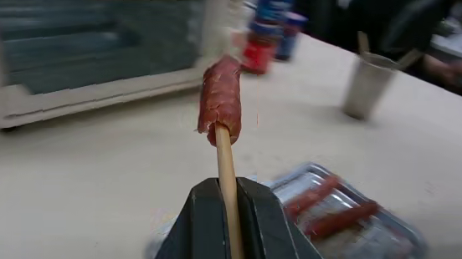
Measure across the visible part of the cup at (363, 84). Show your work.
Actual size ~ 5.0 cm
Endpoints: (351, 79), (382, 93)
Size in the image = sqrt((382 - 351)**2 + (93 - 79)**2) = 34 px
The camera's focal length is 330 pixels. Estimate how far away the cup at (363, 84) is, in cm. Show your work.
Distance from the camera = focal length * actual size / size in the image = 330 * 5.0 / 34 = 48.5 cm
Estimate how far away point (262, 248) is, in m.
0.066
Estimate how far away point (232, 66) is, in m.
0.154
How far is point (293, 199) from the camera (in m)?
0.325
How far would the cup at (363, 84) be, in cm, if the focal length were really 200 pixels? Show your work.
Distance from the camera = focal length * actual size / size in the image = 200 * 5.0 / 34 = 29.4 cm
